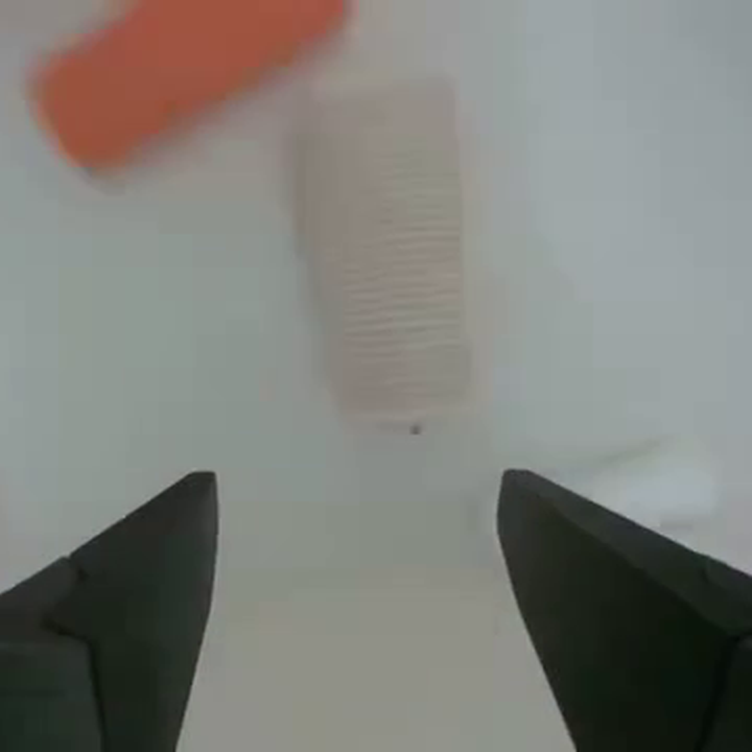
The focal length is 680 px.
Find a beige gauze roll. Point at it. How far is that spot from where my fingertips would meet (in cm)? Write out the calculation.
Where the fingertips would meet: pixel (360, 494), depth: about 10.9 cm
Beige gauze roll: pixel (387, 249), depth: about 22.3 cm
Ahead = object depth - fingertip depth = 22.3 - 10.9 = 11.4 cm
Right of the fingertips: about 2.0 cm
Down from the fingertips: about -6.1 cm
Distance = sqrt(ahead^2 + right^2 + down^2) = sqrt(11.4^2 + 2.0^2 + (-6.1)^2) = 13.1 cm
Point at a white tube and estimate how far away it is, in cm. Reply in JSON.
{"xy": [652, 479], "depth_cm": 25.1}
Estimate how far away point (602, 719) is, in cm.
7.7
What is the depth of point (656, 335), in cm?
25.4
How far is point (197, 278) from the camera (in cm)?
25.6
